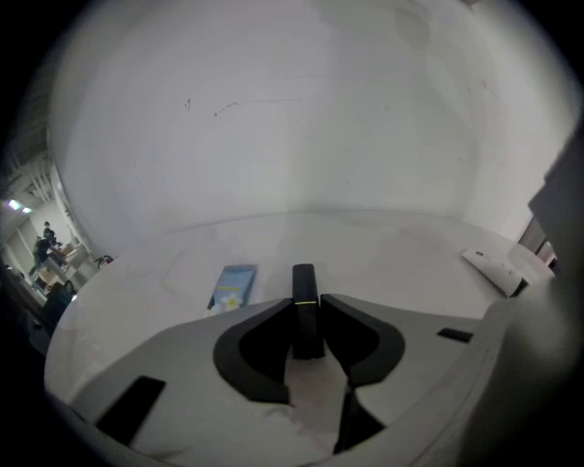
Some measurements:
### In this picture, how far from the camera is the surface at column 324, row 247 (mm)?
160 millimetres.

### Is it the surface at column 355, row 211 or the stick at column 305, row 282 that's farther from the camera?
The surface at column 355, row 211.

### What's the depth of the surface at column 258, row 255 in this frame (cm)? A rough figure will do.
15 centimetres.

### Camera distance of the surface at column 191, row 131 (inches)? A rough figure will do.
6 inches.

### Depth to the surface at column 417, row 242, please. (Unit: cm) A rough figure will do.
16 centimetres.

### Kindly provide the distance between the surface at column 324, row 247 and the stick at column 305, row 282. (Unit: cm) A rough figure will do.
6 centimetres.

